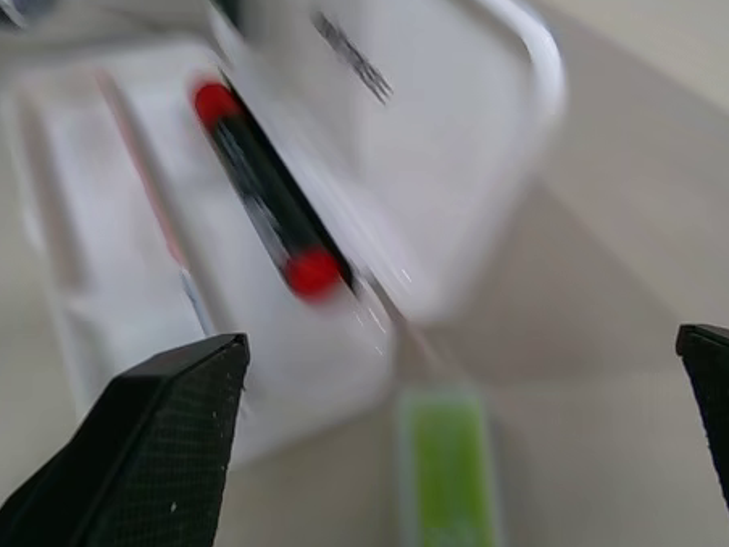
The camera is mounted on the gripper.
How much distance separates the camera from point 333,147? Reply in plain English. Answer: The distance between the camera and point 333,147 comes out to 222 mm.
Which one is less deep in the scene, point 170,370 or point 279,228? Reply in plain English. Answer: Of point 170,370 and point 279,228, the camera is closer to point 170,370.
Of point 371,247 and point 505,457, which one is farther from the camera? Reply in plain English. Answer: Comparing point 505,457 with point 371,247, the object at greater depth is point 371,247.
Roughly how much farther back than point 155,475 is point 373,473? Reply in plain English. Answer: Point 373,473 is more remote from the camera than point 155,475 by 105 mm.
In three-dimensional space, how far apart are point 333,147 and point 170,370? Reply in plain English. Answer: Between point 333,147 and point 170,370, the distance is 153 mm.
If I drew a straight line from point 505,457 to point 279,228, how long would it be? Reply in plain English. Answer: The vector from point 505,457 to point 279,228 has a length of 104 mm.
